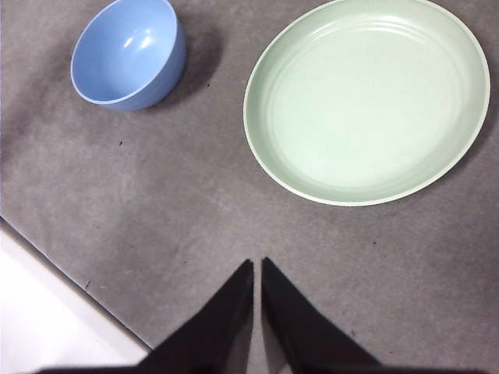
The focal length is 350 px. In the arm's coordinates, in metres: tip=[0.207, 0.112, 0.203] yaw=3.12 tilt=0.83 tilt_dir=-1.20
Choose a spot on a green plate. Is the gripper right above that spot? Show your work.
Green plate: pixel (366, 99)
Going straight down, the gripper lands at: (342, 302)
Offset right in the picture ≈ 0.037 m
Offset up in the picture ≈ 0.175 m
Picture right, in the arm's axes = (cos(yaw), sin(yaw)) = (cos(3.12), sin(3.12)) = (-1.000, 0.022)
Picture up, in the arm's axes = (-sin(yaw), cos(yaw)) = (-0.022, -1.000)
Move = offset right × picture right + offset up × picture up = 0.037 × (-1.000, 0.022) + 0.175 × (-0.022, -1.000) = (-0.041, -0.174) m
Goal = tip + move = (0.207, 0.112) + (-0.041, -0.174) = (0.166, -0.062) m
Length of the move = √((-0.041)² + (-0.174)²) = 0.179 m
Lined up (within 0.02 m)? 0.179 ≥ 0.02, so no
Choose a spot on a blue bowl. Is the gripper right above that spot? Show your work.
Blue bowl: pixel (129, 54)
Going straight down, the gripper lands at: (342, 302)
Offset right in the picture ≈ -0.227 m
Offset up in the picture ≈ 0.288 m
Picture right, in the arm's axes = (cos(yaw), sin(yaw)) = (cos(3.12), sin(3.12)) = (-1.000, 0.022)
Picture up, in the arm's axes = (-sin(yaw), cos(yaw)) = (-0.022, -1.000)
Move = offset right × picture right + offset up × picture up = -0.227 × (-1.000, 0.022) + 0.288 × (-0.022, -1.000) = (0.221, -0.293) m
Goal = tip + move = (0.207, 0.112) + (0.221, -0.293) = (0.428, -0.181) m
Length of the move = √(0.221² + (-0.293)²) = 0.367 m
Lined up (within 0.02 m)? 0.367 ≥ 0.02, so no
